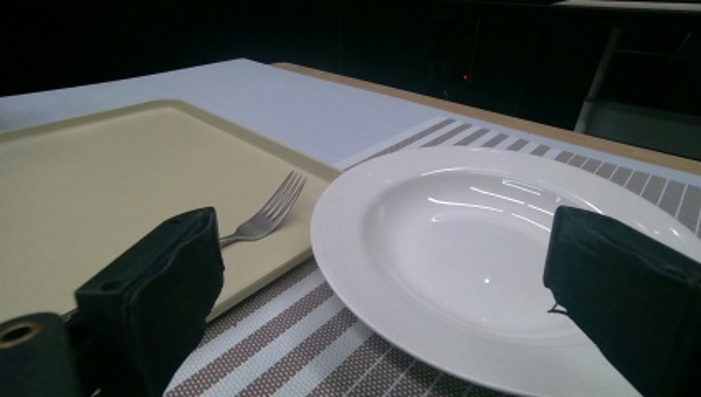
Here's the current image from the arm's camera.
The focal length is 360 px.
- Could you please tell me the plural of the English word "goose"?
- It's "geese".
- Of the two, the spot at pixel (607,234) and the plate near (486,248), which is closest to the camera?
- The spot at pixel (607,234)
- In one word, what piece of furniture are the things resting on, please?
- Table
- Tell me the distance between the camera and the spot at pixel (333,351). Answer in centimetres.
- 17.5 centimetres
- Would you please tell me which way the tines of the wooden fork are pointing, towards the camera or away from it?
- Away, but the fork is metal, not wooden.
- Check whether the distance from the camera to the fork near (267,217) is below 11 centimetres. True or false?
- False
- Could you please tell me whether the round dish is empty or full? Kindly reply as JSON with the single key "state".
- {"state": "empty"}
